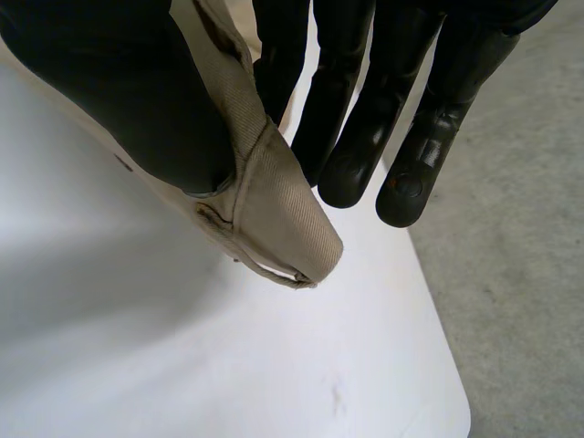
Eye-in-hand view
From this vantage point, how far off is the point at column 521, row 142? Give it in cm. Spell it out.
=> Sixty-one centimetres.
Are the camera and the point at column 212, row 262 separated by more than 50 centimetres? Return a boolean.
=> False
Checking: how far is the point at column 117, row 409 from the point at column 459, row 160? Give it in cm. Spell it out.
=> Sixty-six centimetres.
camera-to-point at column 243, row 349 minus camera-to-point at column 117, row 409? Give it in cm. Spell it out.
=> Nine centimetres.
distance from camera to the point at column 459, row 160? Give it in cm. Spell it out.
=> Sixty-seven centimetres.
What distance is the point at column 65, row 347 from the camera at? Give it in cm. Spell it out.
=> Twenty-four centimetres.
